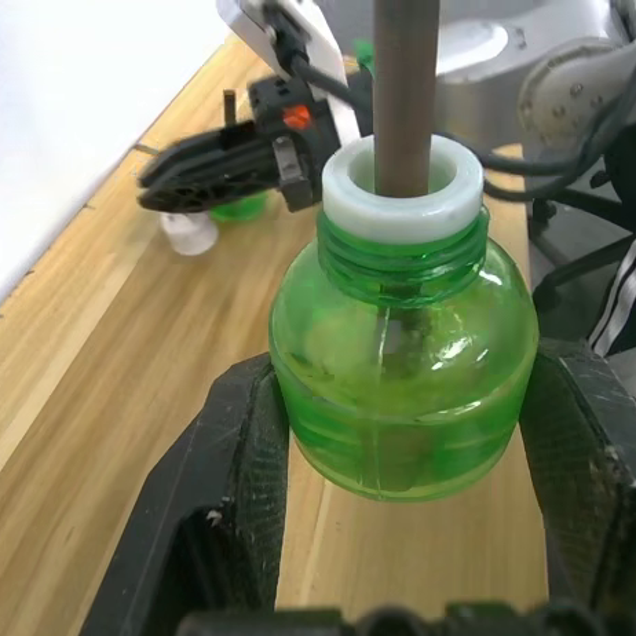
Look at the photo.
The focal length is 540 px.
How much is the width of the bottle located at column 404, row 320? About 0.04 metres, judging by the image.
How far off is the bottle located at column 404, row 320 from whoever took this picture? It's about 0.07 metres away.
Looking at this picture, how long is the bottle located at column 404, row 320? 0.06 metres, roughly.
